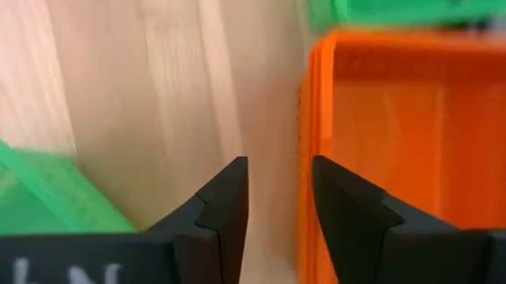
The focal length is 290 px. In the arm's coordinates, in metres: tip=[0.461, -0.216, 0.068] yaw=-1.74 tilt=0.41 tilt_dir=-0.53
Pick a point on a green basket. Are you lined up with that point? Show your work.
Green basket: pixel (27, 200)
Going straight down, the gripper lands at: (257, 155)
Gap right in the image ≈ -0.132 m
Gap up in the image ≈ -0.026 m
Image right, in the arm's axes = (cos(yaw), sin(yaw)) = (cos(-1.74), sin(-1.74)) = (-0.168, -0.986)
Image up, in the arm's axes = (-sin(yaw), cos(yaw)) = (0.986, -0.168)
Move = gap right * image right + gap up * image up = -0.132 * (-0.168, -0.986) + (-0.026) * (0.986, -0.168) = (-0.003, 0.135) m
Goal = tip + move = (0.461, -0.216) + (-0.003, 0.135) = (0.458, -0.081) m
Distance to move = sqrt((-0.003)^2 + 0.135^2) = 0.135 m
Lined up (within 0.02 m)? 0.135 >= 0.02, so no
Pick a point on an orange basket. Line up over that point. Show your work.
Orange basket: pixel (422, 102)
Going straight down, the gripper lands at: (257, 155)
Gap right in the image ≈ 0.109 m
Gap up in the image ≈ 0.035 m
Image right, in the arm's axes = (cos(yaw), sin(yaw)) = (cos(-1.74), sin(-1.74)) = (-0.168, -0.986)
Image up, in the arm's axes = (-sin(yaw), cos(yaw)) = (0.986, -0.168)
Move = gap right * image right + gap up * image up = 0.109 * (-0.168, -0.986) + 0.035 * (0.986, -0.168) = (0.016, -0.113) m
Goal = tip + move = (0.461, -0.216) + (0.016, -0.113) = (0.477, -0.329) m
Distance to move = sqrt(0.016^2 + (-0.113)^2) = 0.114 m
Lined up to begin with (within 0.02 m)? 0.114 >= 0.02, so no
